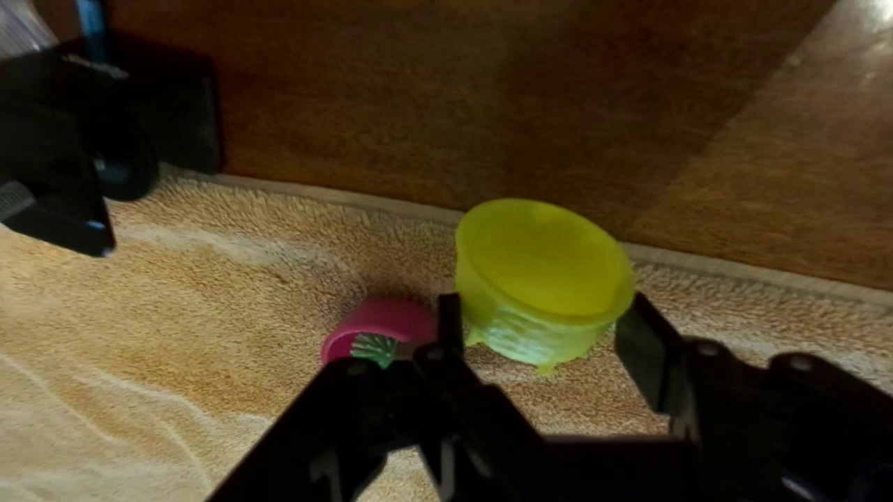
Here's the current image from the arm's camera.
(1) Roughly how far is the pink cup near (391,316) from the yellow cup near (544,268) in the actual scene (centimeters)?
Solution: approx. 10.5 cm
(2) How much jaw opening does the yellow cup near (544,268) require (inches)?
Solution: approx. 2.0 in
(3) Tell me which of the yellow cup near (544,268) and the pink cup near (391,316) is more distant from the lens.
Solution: the pink cup
